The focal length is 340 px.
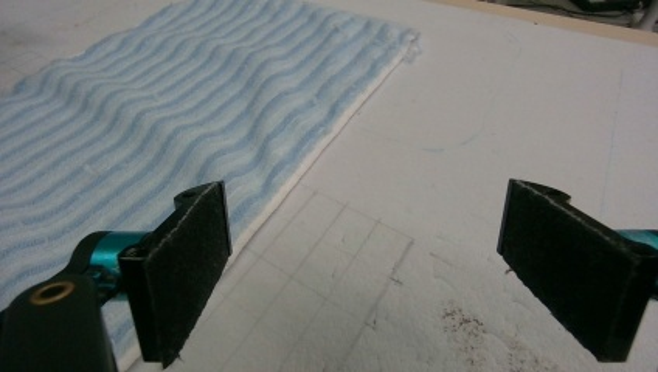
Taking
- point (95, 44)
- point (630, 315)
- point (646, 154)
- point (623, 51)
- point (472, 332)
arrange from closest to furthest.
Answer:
point (630, 315) < point (472, 332) < point (646, 154) < point (623, 51) < point (95, 44)

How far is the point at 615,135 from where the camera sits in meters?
0.205

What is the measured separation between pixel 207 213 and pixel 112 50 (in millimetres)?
308

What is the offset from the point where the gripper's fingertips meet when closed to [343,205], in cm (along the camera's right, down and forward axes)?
(-0.1, 0.4, 7.0)

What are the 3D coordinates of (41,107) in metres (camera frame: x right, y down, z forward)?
(-0.220, -0.060, 0.256)

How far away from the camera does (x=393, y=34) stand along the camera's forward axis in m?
0.300

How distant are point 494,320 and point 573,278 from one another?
0.078 m

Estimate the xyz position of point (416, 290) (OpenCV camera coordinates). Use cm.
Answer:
(3.9, 4.7, 15.0)

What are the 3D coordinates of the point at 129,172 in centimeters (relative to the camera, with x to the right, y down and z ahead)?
(-12.3, -0.8, 20.7)

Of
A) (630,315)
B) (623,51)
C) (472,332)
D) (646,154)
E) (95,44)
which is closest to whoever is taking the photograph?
(630,315)

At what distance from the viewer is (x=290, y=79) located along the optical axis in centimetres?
26.3

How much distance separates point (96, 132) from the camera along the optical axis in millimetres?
235

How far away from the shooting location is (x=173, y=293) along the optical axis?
71 mm

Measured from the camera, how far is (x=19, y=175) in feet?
0.692

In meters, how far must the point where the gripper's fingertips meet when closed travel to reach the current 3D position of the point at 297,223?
0.070

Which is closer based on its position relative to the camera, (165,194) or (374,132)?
(165,194)

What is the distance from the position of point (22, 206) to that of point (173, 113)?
4.07 inches

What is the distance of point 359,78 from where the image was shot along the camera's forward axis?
0.852ft

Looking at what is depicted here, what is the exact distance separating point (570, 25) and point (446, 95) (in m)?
0.160

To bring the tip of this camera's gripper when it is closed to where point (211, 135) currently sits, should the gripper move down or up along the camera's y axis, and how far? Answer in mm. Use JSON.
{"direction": "up", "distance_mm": 40}

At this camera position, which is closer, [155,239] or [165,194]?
[155,239]

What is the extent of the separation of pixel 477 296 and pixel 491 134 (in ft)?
0.362

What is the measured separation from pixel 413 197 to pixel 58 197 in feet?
0.675

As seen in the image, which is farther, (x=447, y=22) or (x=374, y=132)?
(x=447, y=22)

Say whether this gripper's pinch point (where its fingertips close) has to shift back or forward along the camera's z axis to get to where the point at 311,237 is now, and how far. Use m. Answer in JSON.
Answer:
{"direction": "forward", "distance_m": 0.058}

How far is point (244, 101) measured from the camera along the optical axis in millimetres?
248

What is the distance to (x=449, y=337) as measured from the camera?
0.137 metres
